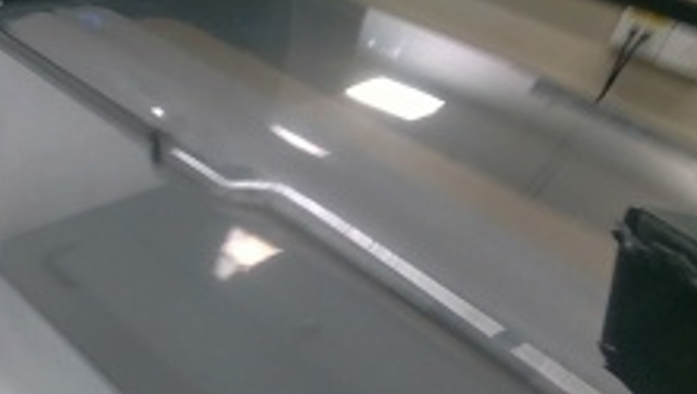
Prompt: Point [695, 247] and the smoked translucent plastic box at pixel [310, 332]: which of them is farther from the lens? Tell me briefly.
Response: The more distant is the smoked translucent plastic box at pixel [310, 332].

Prompt: farther from camera: point [354, 74] or point [156, 219]? Tell me briefly.
Response: That's point [354, 74].

Prompt: Is point [657, 357] nearer than 22 cm to the camera or not? Return a boolean.
Response: true

Prompt: How much distance separates the camera from point [187, 323]? Answer in cm. Tell me briefly.
Response: 18.7 cm from the camera.

Prompt: From this vantage point, how far off is point [7, 266]? Answer in cm. Tell me briefly.
Response: Estimated at 24.2 cm.

Prompt: depth of point [96, 297]
Answer in cm. Tell me briefly.
Response: Point [96, 297] sits about 21.1 cm away.

